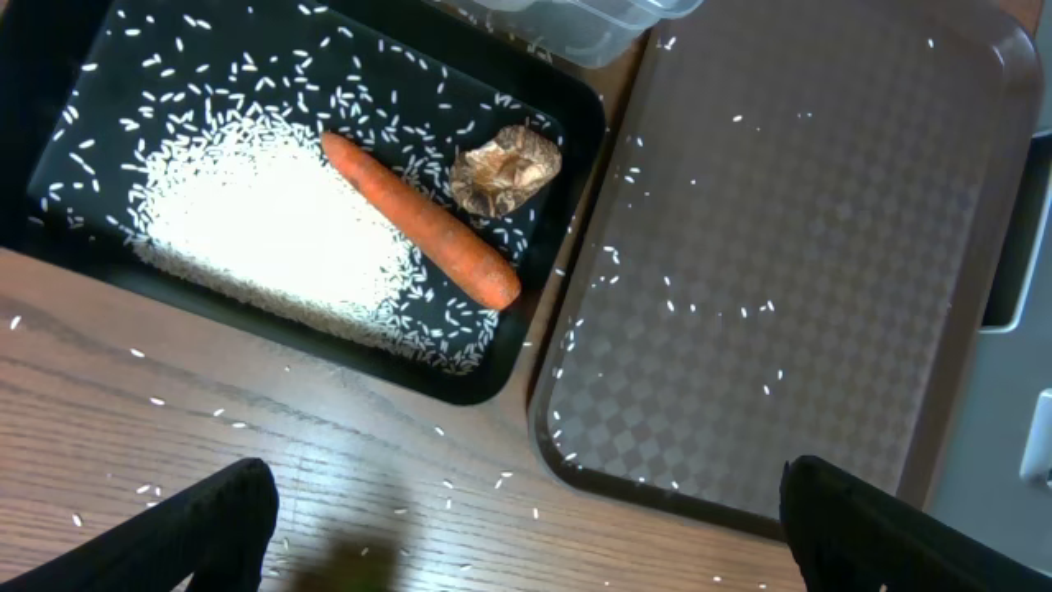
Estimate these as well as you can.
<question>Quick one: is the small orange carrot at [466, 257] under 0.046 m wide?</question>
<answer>Yes</answer>
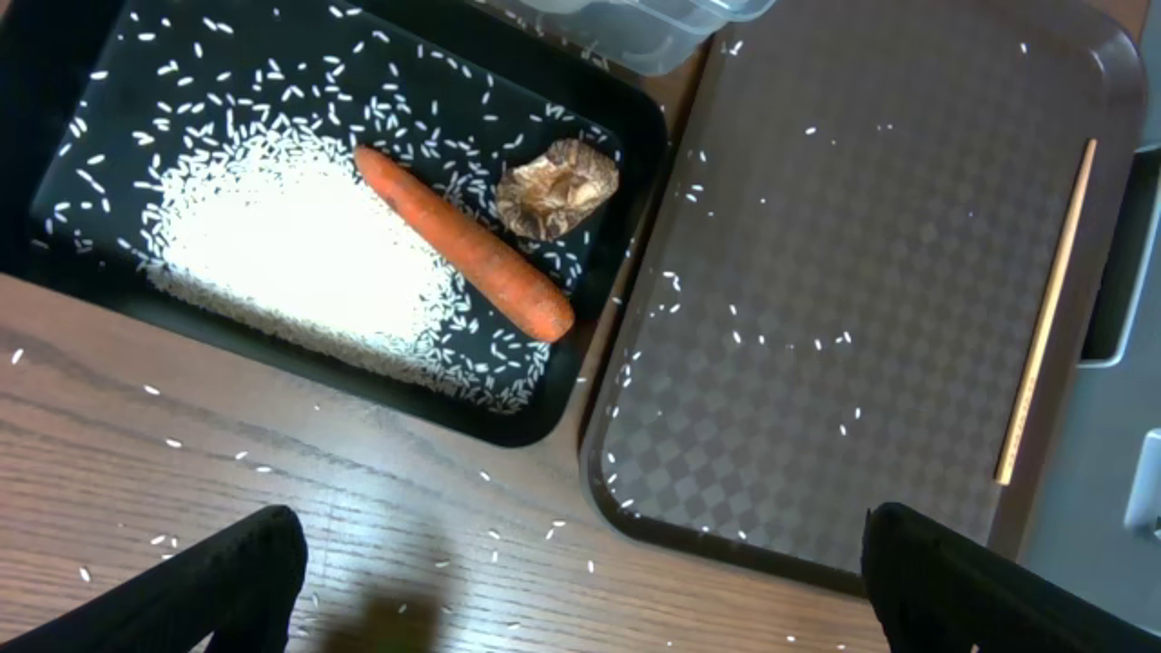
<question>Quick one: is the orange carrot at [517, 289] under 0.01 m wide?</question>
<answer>No</answer>
